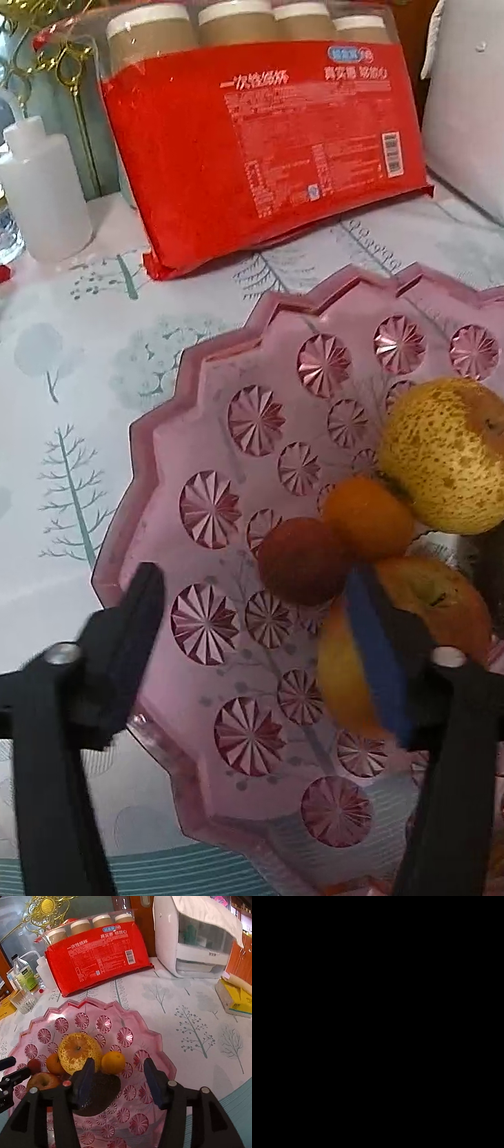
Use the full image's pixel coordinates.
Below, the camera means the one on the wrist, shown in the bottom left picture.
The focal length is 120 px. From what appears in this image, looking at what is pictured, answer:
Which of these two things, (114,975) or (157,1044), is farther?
(114,975)

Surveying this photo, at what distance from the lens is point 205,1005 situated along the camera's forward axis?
0.253 metres

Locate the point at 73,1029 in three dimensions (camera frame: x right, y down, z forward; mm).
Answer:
(-96, 14, 203)

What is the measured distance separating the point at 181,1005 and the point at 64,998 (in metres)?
0.320

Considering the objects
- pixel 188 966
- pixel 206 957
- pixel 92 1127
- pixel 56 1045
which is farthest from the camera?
pixel 188 966

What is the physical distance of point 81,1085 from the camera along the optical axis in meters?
0.072

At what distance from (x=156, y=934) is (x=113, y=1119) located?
1.571 feet

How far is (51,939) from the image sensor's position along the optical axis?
21.0cm

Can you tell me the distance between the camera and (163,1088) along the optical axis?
72 millimetres

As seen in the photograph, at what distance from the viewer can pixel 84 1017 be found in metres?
0.199

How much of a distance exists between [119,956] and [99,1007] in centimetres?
18.7

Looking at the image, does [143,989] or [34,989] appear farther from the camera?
[34,989]

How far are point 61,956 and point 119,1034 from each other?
24.8cm

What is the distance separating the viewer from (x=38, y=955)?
0.267 metres

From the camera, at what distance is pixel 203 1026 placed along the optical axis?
0.717 ft

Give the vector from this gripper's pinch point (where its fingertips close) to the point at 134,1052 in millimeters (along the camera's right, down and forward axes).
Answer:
(18, -3, 35)

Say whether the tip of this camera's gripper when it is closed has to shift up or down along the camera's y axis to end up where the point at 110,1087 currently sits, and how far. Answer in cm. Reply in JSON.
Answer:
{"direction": "down", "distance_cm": 3.6}

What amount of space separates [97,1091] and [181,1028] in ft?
0.625

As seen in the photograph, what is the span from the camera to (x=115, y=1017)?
0.181 m

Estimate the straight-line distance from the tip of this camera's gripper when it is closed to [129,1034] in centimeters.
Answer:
5.1

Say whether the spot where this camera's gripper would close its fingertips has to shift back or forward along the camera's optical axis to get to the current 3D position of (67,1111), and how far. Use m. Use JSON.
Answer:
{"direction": "back", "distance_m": 0.081}

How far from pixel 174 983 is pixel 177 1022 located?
139 millimetres

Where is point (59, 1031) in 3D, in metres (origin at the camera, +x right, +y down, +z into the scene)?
(-0.126, 0.016, 0.199)

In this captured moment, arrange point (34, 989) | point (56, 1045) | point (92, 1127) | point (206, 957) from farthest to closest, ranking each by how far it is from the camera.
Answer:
1. point (34, 989)
2. point (206, 957)
3. point (56, 1045)
4. point (92, 1127)

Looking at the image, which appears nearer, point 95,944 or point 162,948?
point 95,944

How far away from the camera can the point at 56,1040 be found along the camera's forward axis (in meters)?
0.197

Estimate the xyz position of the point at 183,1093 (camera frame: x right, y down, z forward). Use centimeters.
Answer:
(4.0, 4.7, 6.3)
